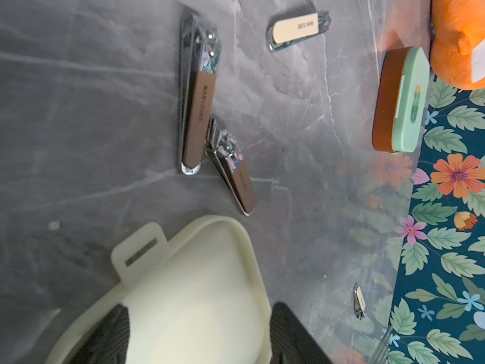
<question>In the wrist camera image, which vertical direction is the small cream-faced clipper at <297, 29> from the longer brown-handled clipper at <196, 97>? Reply with down or up.</question>
<answer>Up.</answer>
<question>If the longer brown-handled clipper at <196, 97> stays put, which way does the small cream-faced clipper at <297, 29> go to reach it, right or left?</question>
<answer>Left.</answer>
<question>If the longer brown-handled clipper at <196, 97> stays put, does the small cream-faced clipper at <297, 29> need a nudge closer to the camera or farther from the camera to meet it?</question>
<answer>Closer.</answer>
<question>robot gripper, reach the shorter brown-handled clipper at <232, 170>: which vertical image direction?</question>
<answer>Up.</answer>
<question>Name the horizontal side of the shorter brown-handled clipper at <232, 170>, as seen in the picture, where the gripper is.</question>
<answer>Left.</answer>
<question>Is a 2.3 cm forward movement of the gripper going to overshoot the shorter brown-handled clipper at <232, 170> with the fingertips?</question>
<answer>No.</answer>
